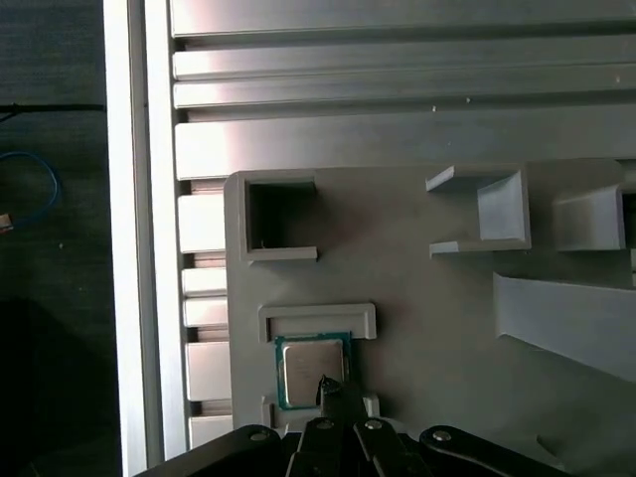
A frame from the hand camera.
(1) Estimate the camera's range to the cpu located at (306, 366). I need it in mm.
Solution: 191
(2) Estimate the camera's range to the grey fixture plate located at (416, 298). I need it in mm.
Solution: 207
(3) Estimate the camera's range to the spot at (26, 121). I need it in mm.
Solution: 1062
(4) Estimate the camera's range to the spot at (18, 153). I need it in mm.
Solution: 1058
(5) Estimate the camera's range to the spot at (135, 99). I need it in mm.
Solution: 215
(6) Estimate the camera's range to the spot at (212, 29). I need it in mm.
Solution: 216
